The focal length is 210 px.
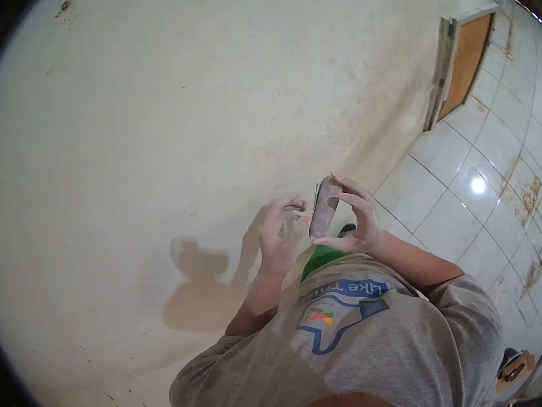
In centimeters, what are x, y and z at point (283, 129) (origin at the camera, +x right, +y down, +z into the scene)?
(1.7, -11.0, 29.7)

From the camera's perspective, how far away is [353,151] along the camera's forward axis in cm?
51.9

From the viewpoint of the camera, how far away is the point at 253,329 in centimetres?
35.6

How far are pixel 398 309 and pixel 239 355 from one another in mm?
235

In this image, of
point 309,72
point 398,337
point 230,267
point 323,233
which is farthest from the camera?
point 230,267

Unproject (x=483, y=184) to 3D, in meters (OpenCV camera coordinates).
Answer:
(1.335, -0.117, 0.789)

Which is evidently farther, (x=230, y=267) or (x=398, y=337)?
(x=230, y=267)

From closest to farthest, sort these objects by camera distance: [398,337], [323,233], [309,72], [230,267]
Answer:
[398,337]
[309,72]
[323,233]
[230,267]

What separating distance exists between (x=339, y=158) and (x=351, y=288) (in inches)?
12.16

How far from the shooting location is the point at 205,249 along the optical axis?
386 millimetres

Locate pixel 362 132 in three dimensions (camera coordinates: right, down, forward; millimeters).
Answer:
(238, -185, 485)

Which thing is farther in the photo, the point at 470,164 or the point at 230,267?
the point at 470,164

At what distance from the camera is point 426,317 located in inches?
7.35

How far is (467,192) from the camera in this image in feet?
2.753

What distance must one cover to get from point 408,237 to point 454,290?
3.309 ft

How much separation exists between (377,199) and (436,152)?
1.667ft

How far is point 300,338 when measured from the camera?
0.780 feet

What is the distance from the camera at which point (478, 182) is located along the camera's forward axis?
80.4 cm

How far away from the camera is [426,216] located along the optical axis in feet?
3.327

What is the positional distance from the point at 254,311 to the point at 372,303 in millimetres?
218

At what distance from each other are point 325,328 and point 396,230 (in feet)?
3.622

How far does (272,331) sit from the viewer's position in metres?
0.279
